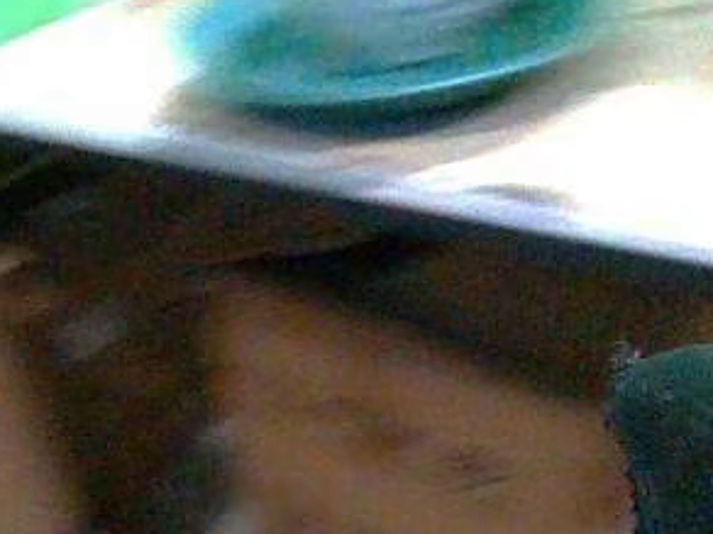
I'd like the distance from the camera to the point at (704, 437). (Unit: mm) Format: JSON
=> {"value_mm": 87}
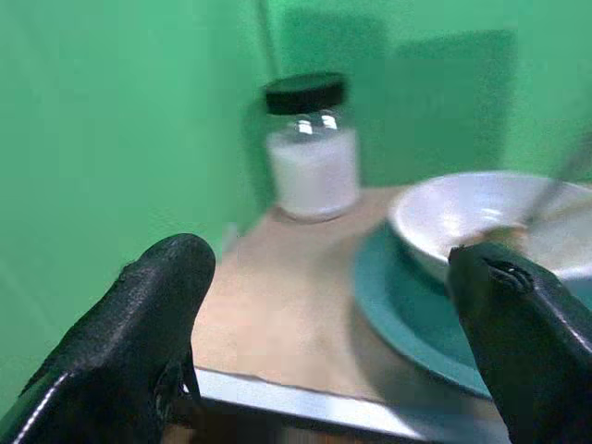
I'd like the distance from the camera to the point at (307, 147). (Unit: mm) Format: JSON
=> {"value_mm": 435}
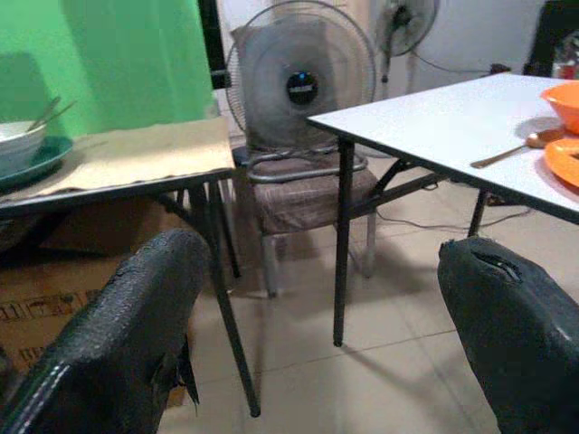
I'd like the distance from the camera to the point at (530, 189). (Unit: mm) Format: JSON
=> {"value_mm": 443}
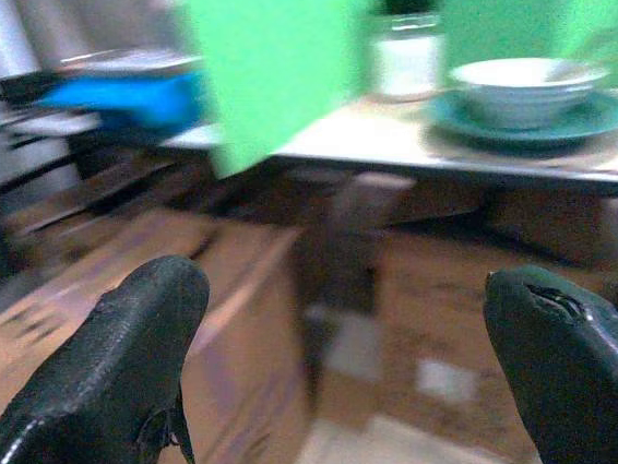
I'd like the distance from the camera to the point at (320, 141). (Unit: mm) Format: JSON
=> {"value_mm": 585}
